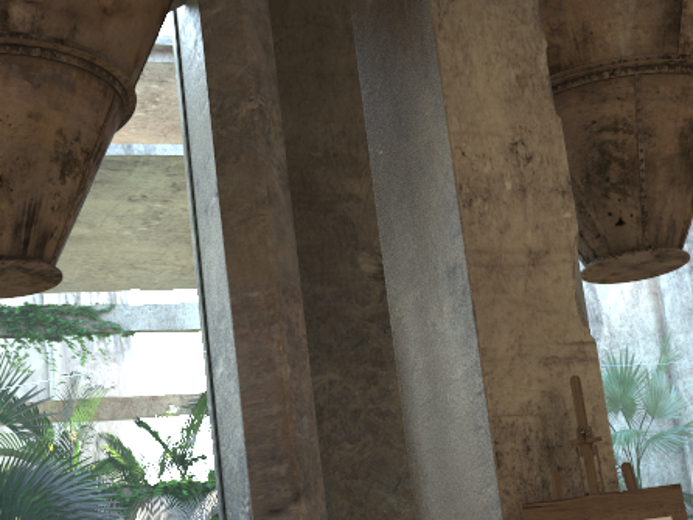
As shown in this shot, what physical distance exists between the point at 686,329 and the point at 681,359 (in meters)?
1.71

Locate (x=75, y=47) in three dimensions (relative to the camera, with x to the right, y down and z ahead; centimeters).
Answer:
(-171, -133, 872)

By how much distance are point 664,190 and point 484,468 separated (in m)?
4.34

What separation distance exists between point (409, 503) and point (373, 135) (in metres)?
3.43

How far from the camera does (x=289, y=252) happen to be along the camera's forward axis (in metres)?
8.02

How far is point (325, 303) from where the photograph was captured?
1013 cm

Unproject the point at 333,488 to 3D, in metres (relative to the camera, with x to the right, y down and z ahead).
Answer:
(-0.10, 1.67, 9.90)

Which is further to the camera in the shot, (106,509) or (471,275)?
(106,509)

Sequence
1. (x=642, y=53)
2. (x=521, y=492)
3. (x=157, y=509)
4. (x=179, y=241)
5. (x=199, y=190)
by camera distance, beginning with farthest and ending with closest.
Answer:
(x=179, y=241) → (x=157, y=509) → (x=199, y=190) → (x=642, y=53) → (x=521, y=492)

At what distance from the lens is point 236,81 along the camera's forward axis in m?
8.19

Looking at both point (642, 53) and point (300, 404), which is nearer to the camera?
point (300, 404)

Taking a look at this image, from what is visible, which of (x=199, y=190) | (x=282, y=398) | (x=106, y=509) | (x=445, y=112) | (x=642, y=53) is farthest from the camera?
(x=106, y=509)

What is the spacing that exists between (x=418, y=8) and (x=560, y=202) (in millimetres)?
1242

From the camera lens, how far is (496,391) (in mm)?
6400

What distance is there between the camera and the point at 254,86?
8146 millimetres

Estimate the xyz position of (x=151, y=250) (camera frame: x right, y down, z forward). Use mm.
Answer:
(-7343, -316, 51541)

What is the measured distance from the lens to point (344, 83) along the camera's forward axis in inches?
424

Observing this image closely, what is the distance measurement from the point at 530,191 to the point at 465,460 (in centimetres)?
136

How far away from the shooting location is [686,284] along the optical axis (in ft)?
184

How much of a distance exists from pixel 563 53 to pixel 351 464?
11.0ft

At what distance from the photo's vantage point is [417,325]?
7181 millimetres

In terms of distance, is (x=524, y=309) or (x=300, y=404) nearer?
(x=524, y=309)

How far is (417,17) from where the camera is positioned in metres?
7.14
